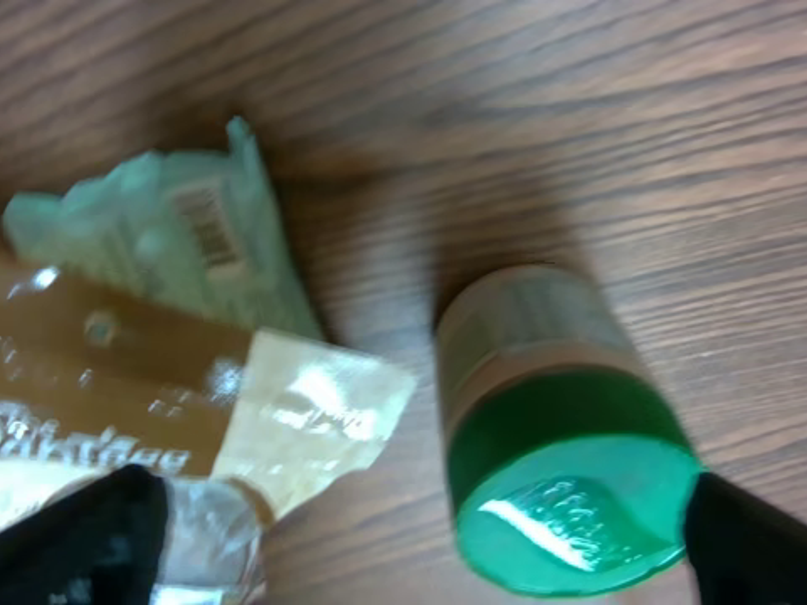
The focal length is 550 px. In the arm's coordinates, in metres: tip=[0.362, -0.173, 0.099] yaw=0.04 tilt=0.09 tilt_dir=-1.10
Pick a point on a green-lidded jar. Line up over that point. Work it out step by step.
Green-lidded jar: at (572, 462)
Going straight down, the gripper lands at: (405, 244)
Offset right in the picture ≈ 0.037 m
Offset up in the picture ≈ -0.019 m
Picture right, in the arm's axes = (cos(yaw), sin(yaw)) = (cos(0.04), sin(0.04)) = (0.999, 0.040)
Picture up, in the arm's axes = (-sin(yaw), cos(yaw)) = (-0.040, 0.999)
Move = offset right × picture right + offset up × picture up = 0.037 × (0.999, 0.040) + (-0.019) × (-0.040, 0.999) = (0.038, -0.018) m
Goal = tip + move = (0.362, -0.173) + (0.038, -0.018) = (0.400, -0.191) m
Length of the move = √(0.038² + (-0.018)²) = 0.042 m
Lined up before the move (within 0.02 m)? 0.042 ≥ 0.02, so no
